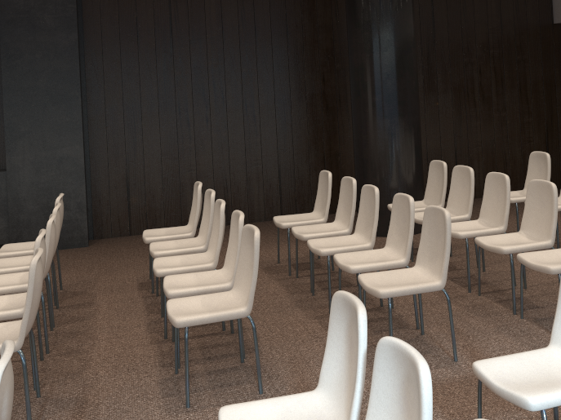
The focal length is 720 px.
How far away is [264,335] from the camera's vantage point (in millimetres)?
5261

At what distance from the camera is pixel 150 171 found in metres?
9.07

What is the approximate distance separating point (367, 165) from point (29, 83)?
397 centimetres

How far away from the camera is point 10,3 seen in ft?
26.3

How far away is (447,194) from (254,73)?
323 cm

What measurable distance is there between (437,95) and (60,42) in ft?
16.5

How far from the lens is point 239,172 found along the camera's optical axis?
9347 mm

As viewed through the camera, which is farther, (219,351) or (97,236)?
(97,236)

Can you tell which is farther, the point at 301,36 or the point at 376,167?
the point at 301,36

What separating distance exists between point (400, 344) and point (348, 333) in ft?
2.00

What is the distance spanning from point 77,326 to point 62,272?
1.86m

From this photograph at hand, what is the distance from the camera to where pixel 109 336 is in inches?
216

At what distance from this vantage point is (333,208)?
9.72m

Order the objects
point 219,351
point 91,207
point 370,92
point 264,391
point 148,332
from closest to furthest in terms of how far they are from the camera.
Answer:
point 264,391
point 219,351
point 148,332
point 370,92
point 91,207

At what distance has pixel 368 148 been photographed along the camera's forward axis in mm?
8019

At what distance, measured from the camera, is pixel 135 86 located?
8.86 metres

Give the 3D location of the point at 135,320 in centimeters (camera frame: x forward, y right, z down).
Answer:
(579, -111, 83)

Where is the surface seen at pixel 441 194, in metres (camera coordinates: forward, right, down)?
(7.19, 1.61, -0.15)

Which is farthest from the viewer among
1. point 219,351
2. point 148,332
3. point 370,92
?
point 370,92

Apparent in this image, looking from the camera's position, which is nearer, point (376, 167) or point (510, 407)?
point (510, 407)

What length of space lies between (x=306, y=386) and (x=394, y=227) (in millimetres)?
1546

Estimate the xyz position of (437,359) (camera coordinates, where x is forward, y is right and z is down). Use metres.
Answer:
(4.62, 0.97, 0.91)

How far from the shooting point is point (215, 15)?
353 inches
